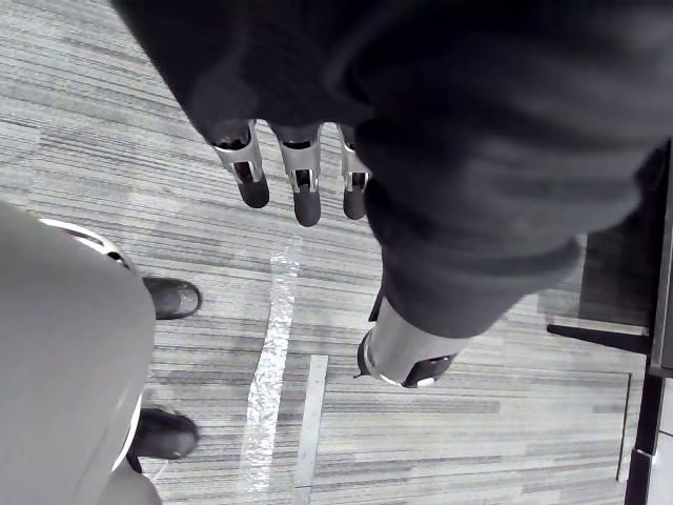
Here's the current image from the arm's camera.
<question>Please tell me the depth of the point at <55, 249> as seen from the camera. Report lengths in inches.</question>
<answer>~4.8in</answer>
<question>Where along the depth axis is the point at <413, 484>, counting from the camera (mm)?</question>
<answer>~647mm</answer>
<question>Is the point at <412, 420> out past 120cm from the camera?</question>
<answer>no</answer>
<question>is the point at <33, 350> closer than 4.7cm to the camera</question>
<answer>no</answer>
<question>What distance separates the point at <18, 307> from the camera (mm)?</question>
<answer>~100mm</answer>
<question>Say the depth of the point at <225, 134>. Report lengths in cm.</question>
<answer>~10.3cm</answer>
